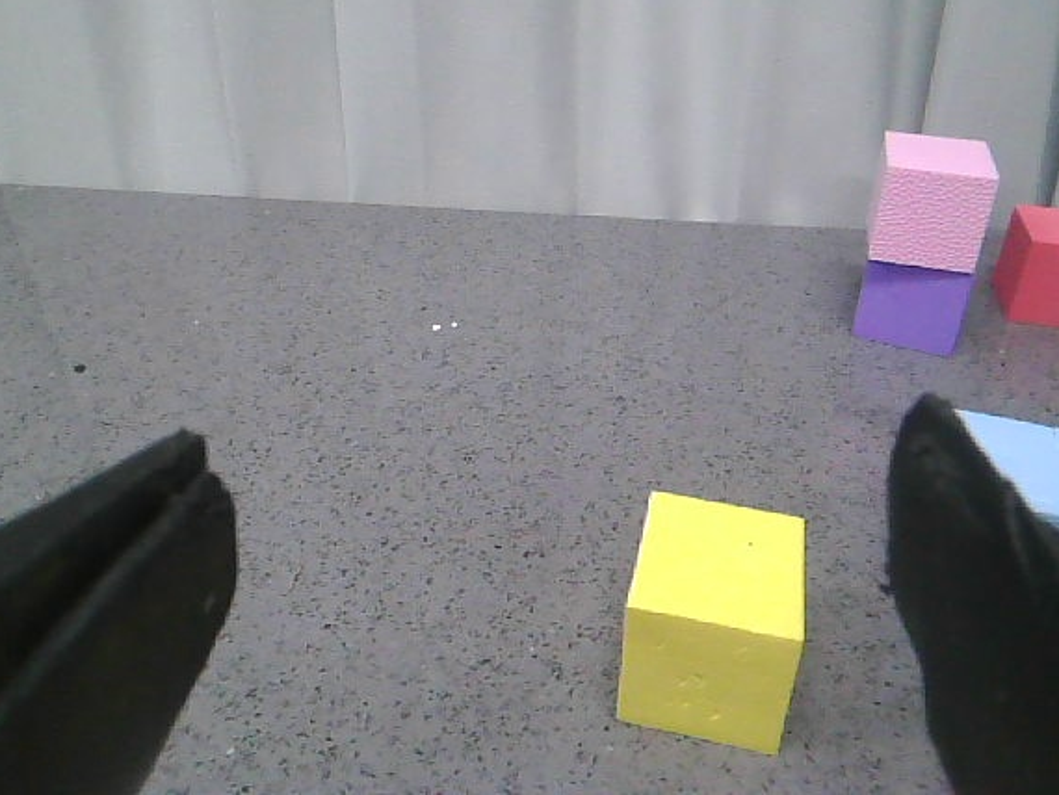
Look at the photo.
width (the purple foam cube at (913, 307)): 6.0 centimeters
proximity winner the purple foam cube at (913, 307) vs the yellow foam cube at (714, 643): The yellow foam cube
Euclidean the grey speckled stone counter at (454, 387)–the yellow foam cube at (714, 643): 25.4 centimeters
